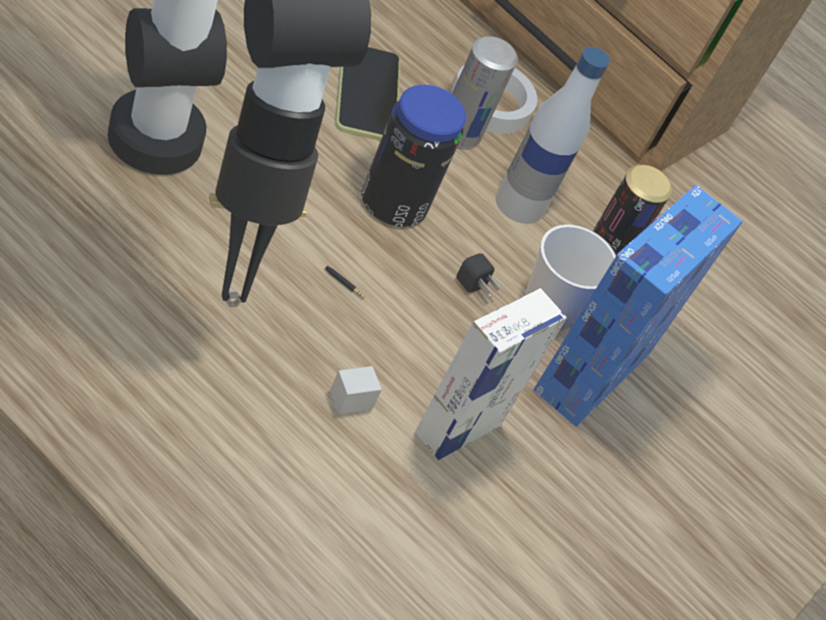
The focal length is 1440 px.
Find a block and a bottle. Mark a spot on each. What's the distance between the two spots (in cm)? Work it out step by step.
Block: at (355, 390), depth: about 138.3 cm
Bottle: at (551, 143), depth: about 154.4 cm
Difference in the image plane: about 32.7 cm
Depth difference = 154.4 - 138.3 = 16.1 cm
Straight-line distance = sqrt(difference in the image plane^2 + depth difference^2) = sqrt(32.7^2 + 16.1^2) = 36.4 cm
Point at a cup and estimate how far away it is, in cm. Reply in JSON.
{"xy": [573, 263], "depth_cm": 156.0}
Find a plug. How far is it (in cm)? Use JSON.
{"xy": [343, 281], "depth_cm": 150.2}
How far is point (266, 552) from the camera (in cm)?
128.9
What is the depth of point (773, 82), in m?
3.451
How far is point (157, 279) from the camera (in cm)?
144.0
